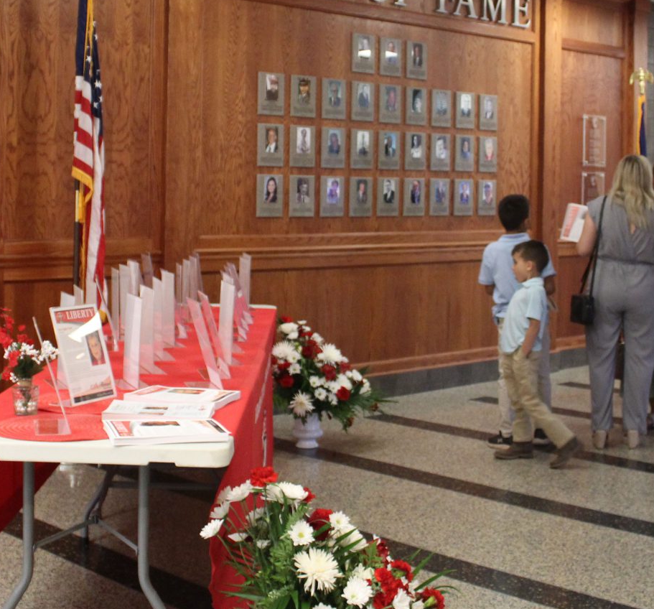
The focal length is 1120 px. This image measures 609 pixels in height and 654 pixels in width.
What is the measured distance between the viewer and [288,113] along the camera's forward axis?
7.37m

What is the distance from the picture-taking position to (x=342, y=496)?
5288 millimetres

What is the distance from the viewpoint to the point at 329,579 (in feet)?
9.05

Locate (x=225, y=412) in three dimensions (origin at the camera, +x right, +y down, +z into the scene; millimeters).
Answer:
(-308, 328, 3410)

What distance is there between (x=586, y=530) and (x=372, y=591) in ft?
7.72

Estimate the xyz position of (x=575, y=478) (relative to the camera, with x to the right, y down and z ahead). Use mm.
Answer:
(1276, 894, 5741)

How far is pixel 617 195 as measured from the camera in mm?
6108

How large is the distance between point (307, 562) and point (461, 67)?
250 inches

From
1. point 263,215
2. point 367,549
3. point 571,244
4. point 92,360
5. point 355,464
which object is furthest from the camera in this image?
point 571,244

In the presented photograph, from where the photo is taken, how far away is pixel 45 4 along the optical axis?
240 inches

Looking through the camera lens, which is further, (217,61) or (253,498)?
(217,61)

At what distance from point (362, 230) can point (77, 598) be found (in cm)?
443

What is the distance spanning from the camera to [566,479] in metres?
5.72

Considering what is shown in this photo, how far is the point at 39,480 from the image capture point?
388cm

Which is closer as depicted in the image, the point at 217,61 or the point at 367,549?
the point at 367,549

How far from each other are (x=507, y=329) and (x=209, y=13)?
275 centimetres

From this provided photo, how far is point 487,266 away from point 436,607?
3.64 m

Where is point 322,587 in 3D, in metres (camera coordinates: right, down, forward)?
(-0.01, 0.69, 2.76)

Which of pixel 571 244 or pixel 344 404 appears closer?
pixel 344 404

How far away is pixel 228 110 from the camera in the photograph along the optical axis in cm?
704

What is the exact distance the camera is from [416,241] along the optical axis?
827 cm

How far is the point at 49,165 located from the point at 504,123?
4.12m

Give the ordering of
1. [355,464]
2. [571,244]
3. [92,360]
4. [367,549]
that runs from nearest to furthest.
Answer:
[367,549] → [92,360] → [355,464] → [571,244]
